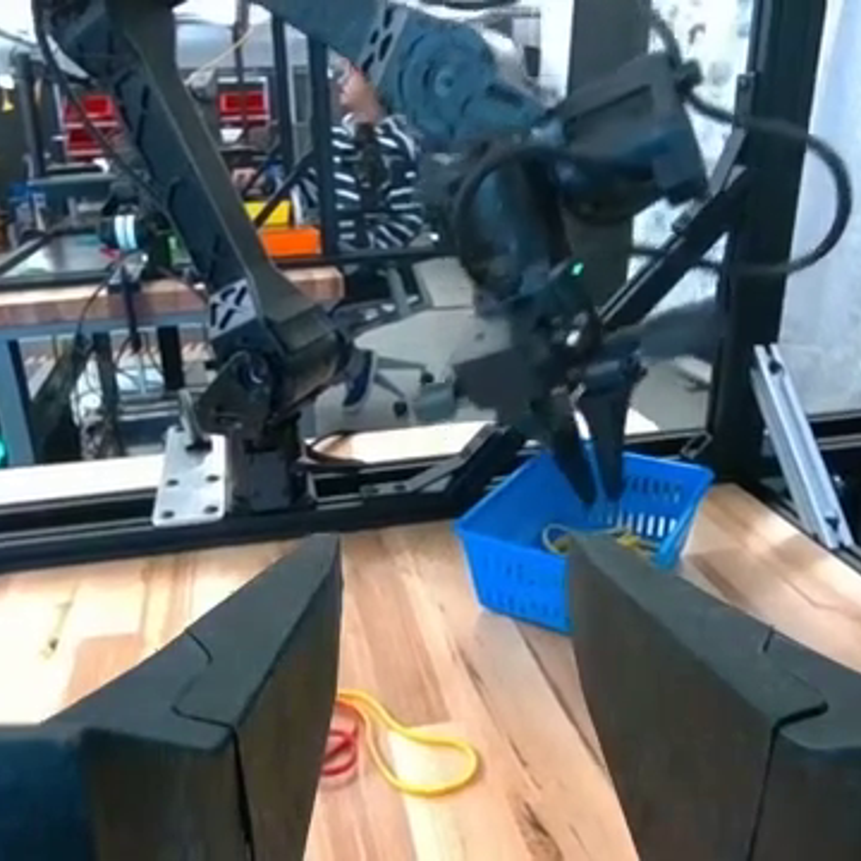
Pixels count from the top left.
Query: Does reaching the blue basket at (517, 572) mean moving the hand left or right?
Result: right
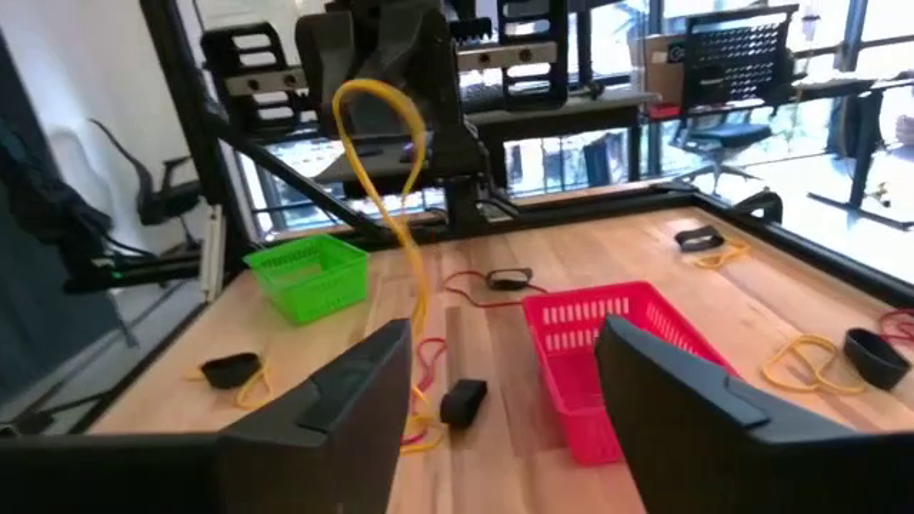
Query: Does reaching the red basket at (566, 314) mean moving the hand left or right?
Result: right
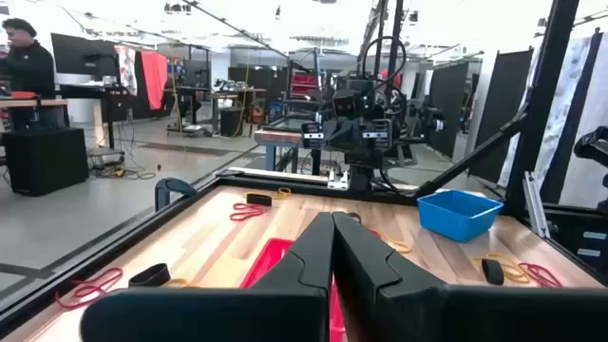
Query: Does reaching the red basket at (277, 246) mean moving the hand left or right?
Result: left
